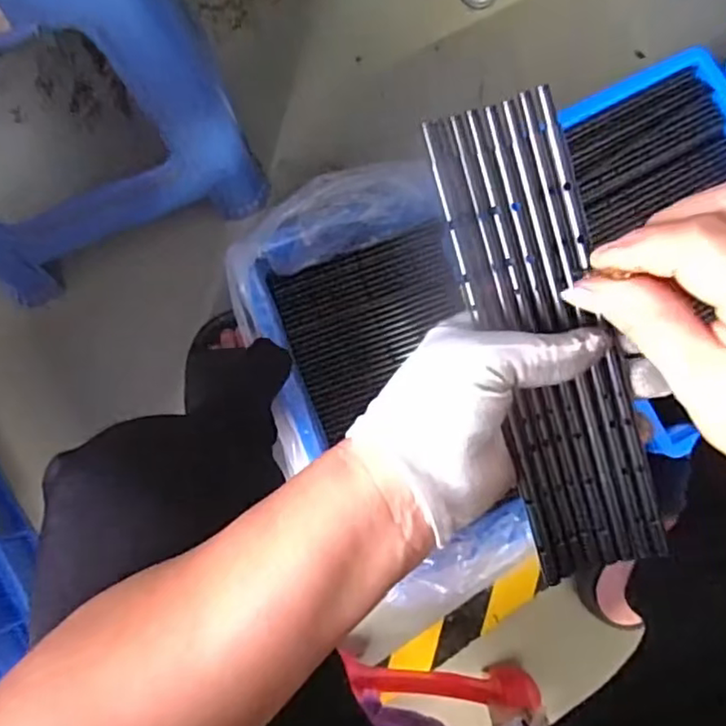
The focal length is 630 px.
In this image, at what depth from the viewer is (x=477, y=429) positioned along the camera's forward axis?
0.256 m

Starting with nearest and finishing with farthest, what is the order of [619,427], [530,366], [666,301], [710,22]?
[666,301], [530,366], [619,427], [710,22]

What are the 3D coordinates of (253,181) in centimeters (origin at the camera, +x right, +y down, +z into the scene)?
(-13.6, -22.6, 78.2)

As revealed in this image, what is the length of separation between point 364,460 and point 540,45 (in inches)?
31.96

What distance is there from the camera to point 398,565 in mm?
265

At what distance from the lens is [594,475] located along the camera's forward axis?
1.000 feet

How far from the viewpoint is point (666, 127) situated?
0.764 m

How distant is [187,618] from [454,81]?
0.804 meters

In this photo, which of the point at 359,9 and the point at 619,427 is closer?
the point at 619,427

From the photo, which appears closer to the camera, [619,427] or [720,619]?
[619,427]

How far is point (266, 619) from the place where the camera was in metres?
0.244

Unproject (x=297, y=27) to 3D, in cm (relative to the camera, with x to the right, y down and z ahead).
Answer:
(-8.8, -45.1, 84.2)

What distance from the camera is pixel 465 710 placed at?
0.648 meters

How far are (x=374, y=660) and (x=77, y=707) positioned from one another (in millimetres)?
577

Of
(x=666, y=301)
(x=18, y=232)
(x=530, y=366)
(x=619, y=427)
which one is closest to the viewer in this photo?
(x=666, y=301)

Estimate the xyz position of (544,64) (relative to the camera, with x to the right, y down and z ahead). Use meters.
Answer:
(0.251, -0.412, 0.865)

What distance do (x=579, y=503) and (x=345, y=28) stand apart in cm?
76.4

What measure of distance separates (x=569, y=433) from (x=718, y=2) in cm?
84.3

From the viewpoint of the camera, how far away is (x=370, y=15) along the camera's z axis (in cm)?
86.1

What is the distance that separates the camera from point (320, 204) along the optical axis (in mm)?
726

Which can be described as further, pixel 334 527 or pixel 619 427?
pixel 619 427

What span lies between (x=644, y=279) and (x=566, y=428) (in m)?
0.090

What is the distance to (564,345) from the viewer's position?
26.8 cm
